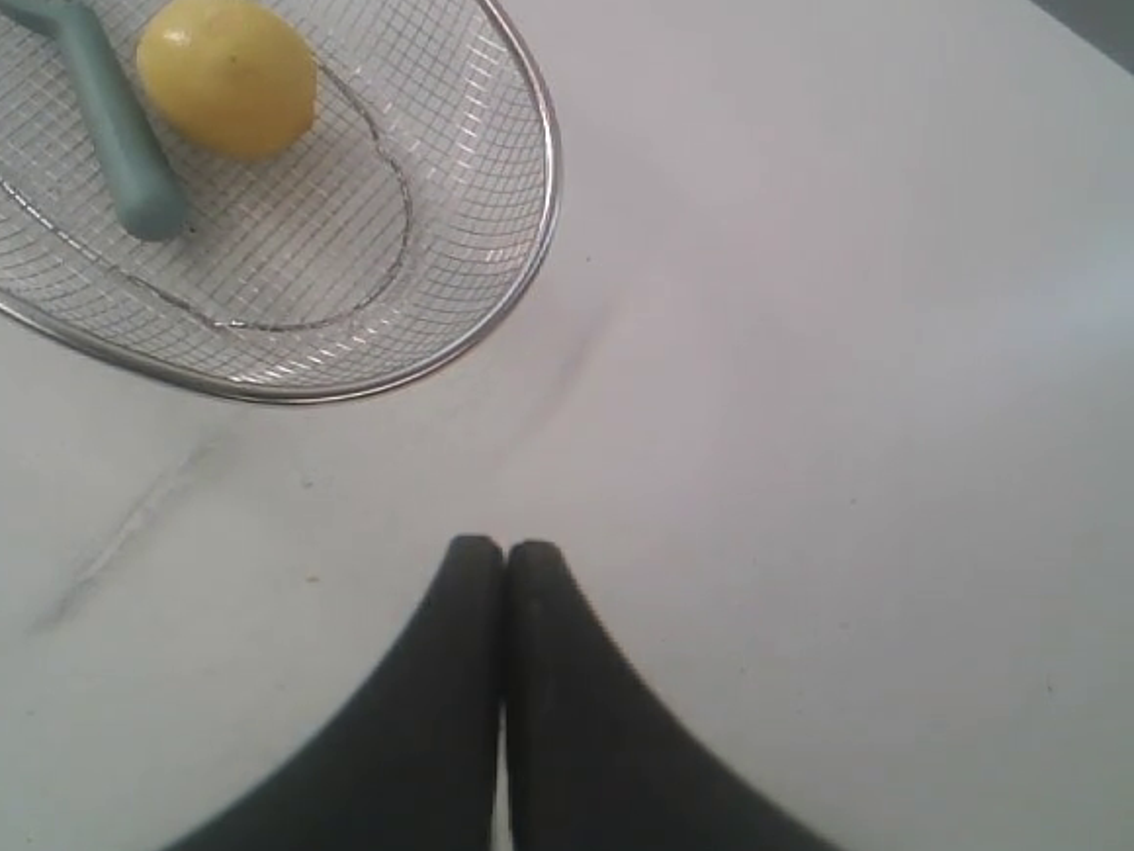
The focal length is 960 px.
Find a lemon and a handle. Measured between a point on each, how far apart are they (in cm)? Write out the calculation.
Lemon: at (227, 73), depth ≈ 34.5 cm
Handle: at (145, 190), depth ≈ 35.2 cm
Gap in the image plane ≈ 5.2 cm
Depth gap = 35.2 - 34.5 = 0.7 cm
Straight-line distance = sqrt(gap in the image plane^2 + depth gap^2) = sqrt(5.2^2 + 0.7^2) = 5.2 cm
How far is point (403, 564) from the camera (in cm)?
35.7
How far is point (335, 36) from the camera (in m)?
0.424
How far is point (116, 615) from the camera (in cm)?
32.8
